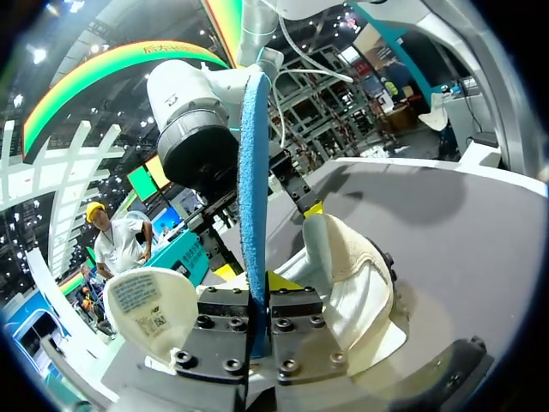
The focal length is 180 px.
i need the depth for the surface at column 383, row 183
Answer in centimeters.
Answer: 32.3
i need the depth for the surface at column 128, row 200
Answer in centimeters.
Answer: 566.7
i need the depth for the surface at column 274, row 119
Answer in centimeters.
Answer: 207.0
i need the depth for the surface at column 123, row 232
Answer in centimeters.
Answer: 122.3
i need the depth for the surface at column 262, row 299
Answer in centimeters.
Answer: 8.2
